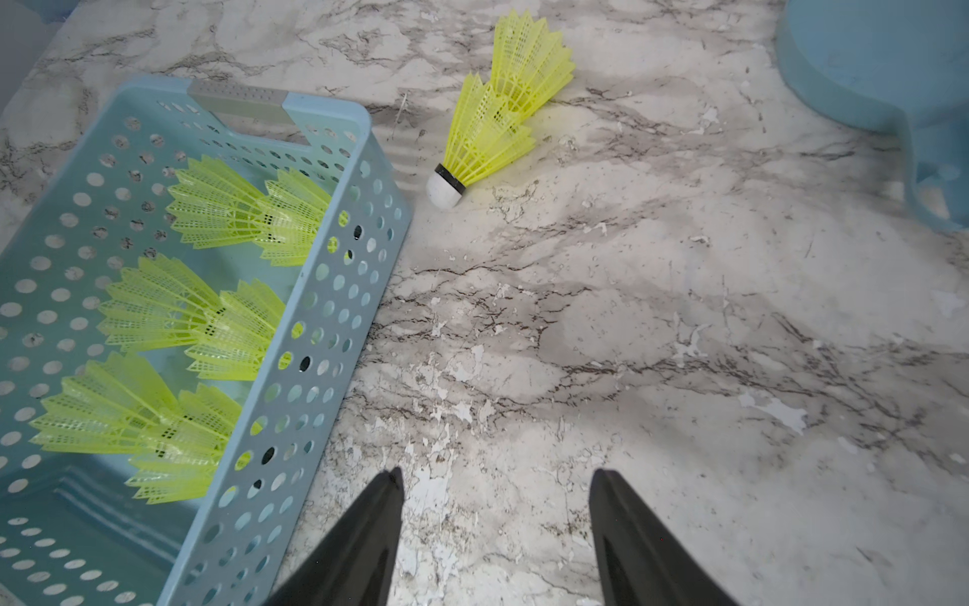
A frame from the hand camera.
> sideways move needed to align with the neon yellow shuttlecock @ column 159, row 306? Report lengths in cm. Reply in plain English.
Best guess: 21 cm left.
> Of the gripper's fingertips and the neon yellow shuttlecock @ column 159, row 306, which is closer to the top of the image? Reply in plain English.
The neon yellow shuttlecock @ column 159, row 306 is nearer the top of the image than the gripper's fingertips.
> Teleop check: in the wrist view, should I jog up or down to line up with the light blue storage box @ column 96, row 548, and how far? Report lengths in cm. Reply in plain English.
A correction of 14 cm down.
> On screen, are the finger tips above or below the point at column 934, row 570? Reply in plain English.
In the picture, the finger tips are above the point at column 934, row 570.
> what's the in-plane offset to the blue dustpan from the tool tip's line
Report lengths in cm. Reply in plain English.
26 cm right and 12 cm up, then it's aligned.
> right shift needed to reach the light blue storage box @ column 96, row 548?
No.
